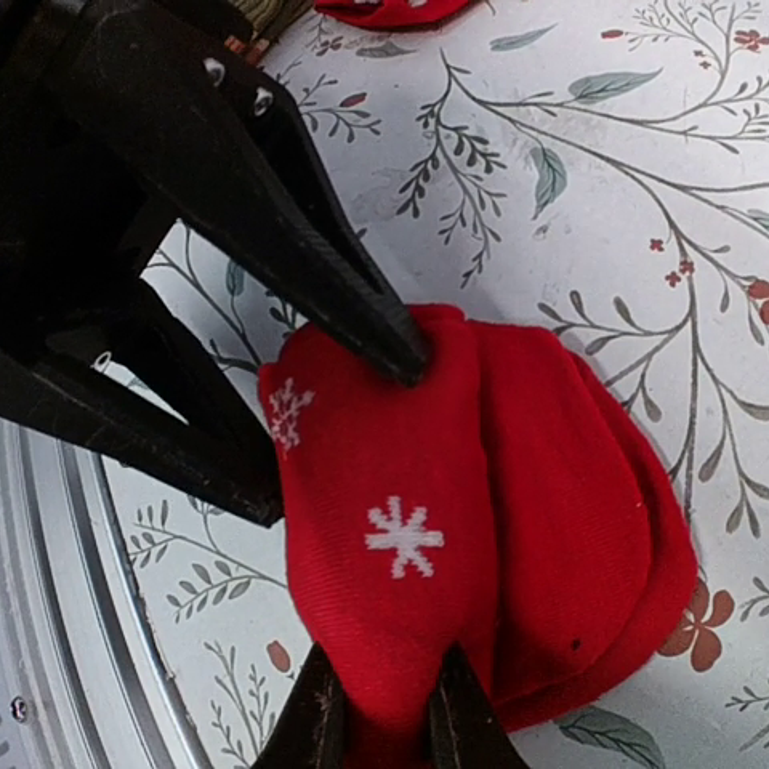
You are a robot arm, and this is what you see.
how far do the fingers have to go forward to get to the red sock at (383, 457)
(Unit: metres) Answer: For the fingertips to be even with the red sock at (383, 457), the arm must advance 0.010 m.
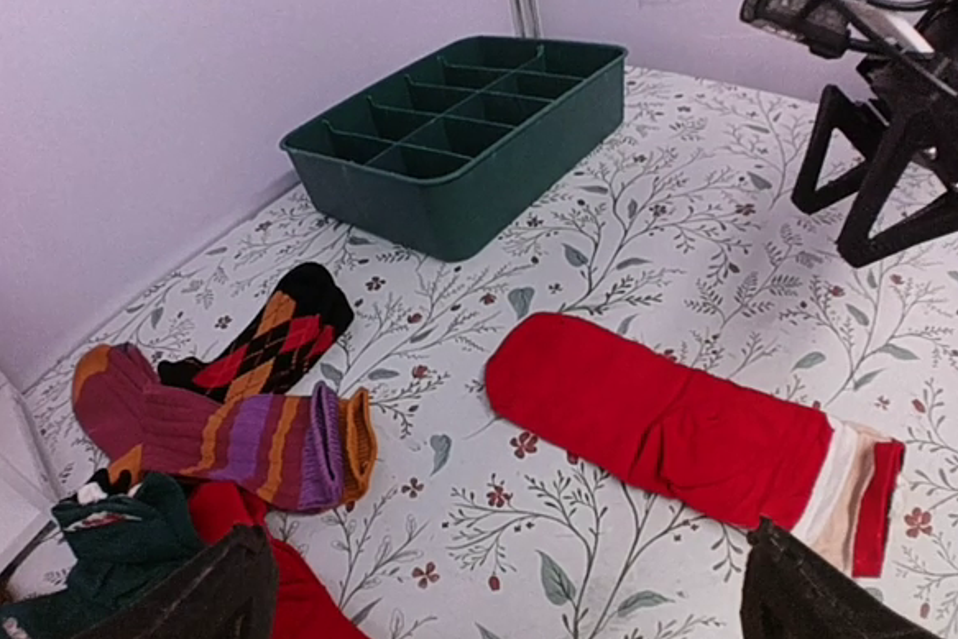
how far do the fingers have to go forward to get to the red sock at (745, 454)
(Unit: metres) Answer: For the fingertips to be even with the red sock at (745, 454), the arm must advance 0.138 m.
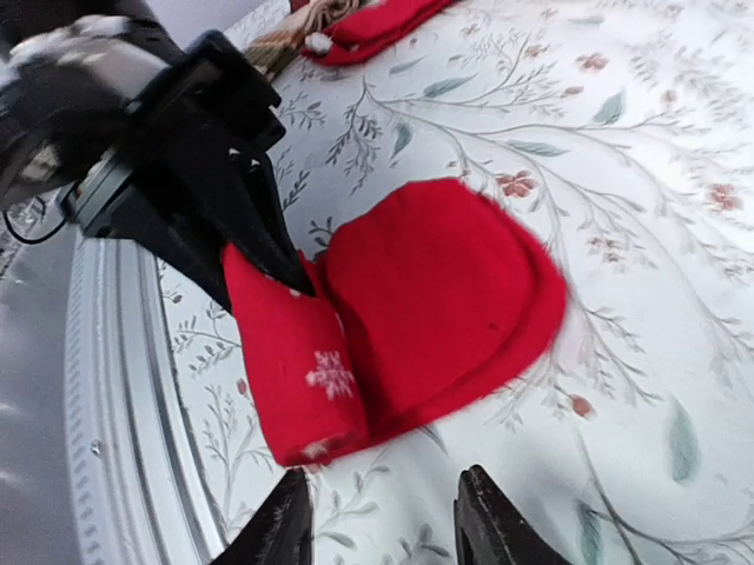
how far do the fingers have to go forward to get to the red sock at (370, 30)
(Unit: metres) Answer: For the fingertips to be even with the red sock at (370, 30), the arm must advance 0.249 m.
